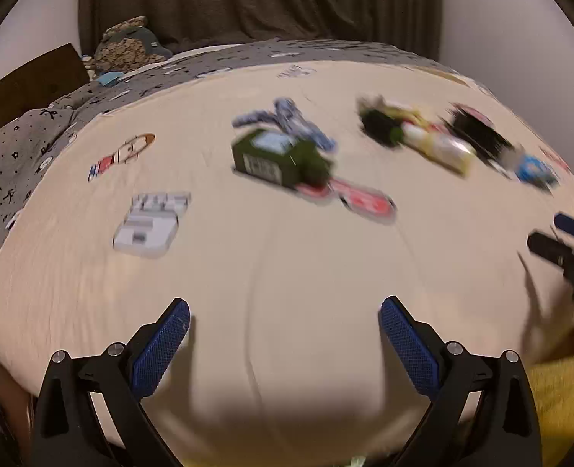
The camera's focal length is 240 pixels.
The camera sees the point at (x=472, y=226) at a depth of 150 mm.
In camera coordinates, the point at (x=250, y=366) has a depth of 107 mm.
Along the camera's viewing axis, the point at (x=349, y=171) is 194 mm out.
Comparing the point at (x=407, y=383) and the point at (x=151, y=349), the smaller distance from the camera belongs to the point at (x=151, y=349).
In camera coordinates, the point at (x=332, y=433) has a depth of 83 mm.
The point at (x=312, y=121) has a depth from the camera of 257 mm.
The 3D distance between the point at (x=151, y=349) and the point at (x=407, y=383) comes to 122 mm.
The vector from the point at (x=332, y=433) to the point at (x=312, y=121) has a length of 290 mm.
